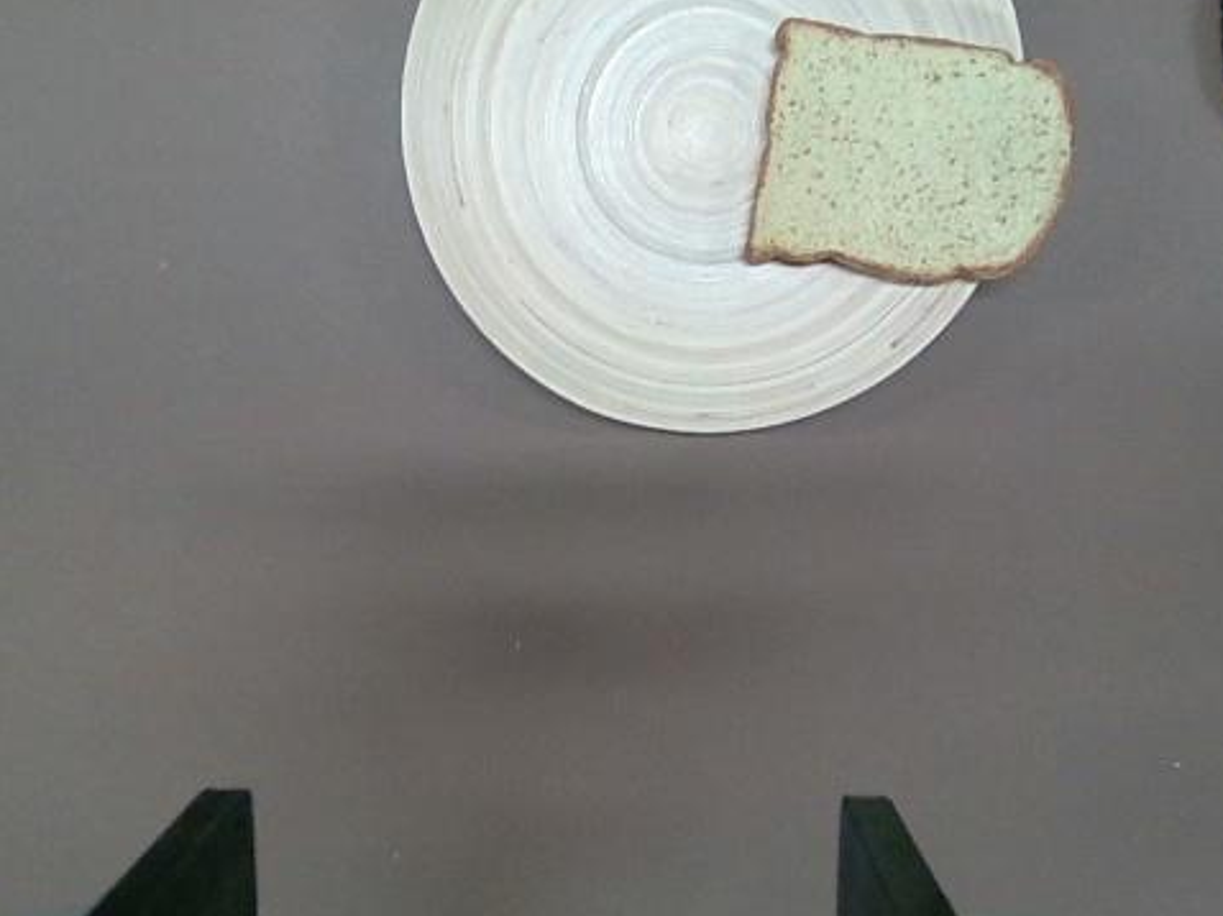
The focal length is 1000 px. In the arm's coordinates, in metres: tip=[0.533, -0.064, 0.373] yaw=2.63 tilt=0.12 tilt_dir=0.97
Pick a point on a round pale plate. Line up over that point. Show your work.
Round pale plate: at (610, 121)
Going straight down, the gripper lands at: (602, 415)
Gap right in the picture ≈ 0.007 m
Gap up in the picture ≈ 0.149 m
Picture right, in the arm's axes = (cos(yaw), sin(yaw)) = (cos(2.63), sin(2.63)) = (-0.872, 0.490)
Picture up, in the arm's axes = (-sin(yaw), cos(yaw)) = (-0.490, -0.872)
Move = gap right · picture right + gap up · picture up = 0.007 · (-0.872, 0.490) + 0.149 · (-0.490, -0.872) = (-0.079, -0.126) m
Goal = tip + move = (0.533, -0.064) + (-0.079, -0.126) = (0.454, -0.190) m
Distance to move = √((-0.079)² + (-0.126)²) = 0.149 m
Lined up before the move (within 0.02 m)? 0.149 ≥ 0.02, so no
